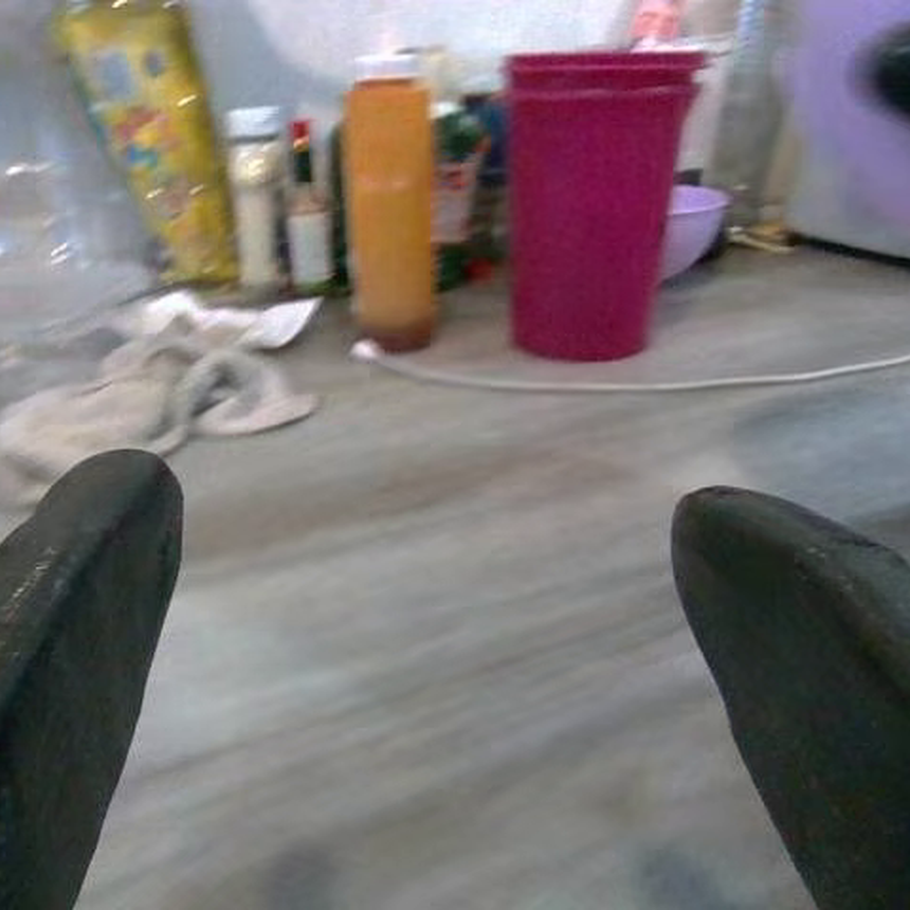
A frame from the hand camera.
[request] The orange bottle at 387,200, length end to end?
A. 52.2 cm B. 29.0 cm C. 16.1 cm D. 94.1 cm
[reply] C
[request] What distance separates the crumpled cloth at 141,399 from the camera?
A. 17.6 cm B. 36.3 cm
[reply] B
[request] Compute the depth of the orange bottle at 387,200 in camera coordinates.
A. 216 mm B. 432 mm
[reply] B
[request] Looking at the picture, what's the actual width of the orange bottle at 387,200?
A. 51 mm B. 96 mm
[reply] A
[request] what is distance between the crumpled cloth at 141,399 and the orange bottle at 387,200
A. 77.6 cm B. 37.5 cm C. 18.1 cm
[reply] C
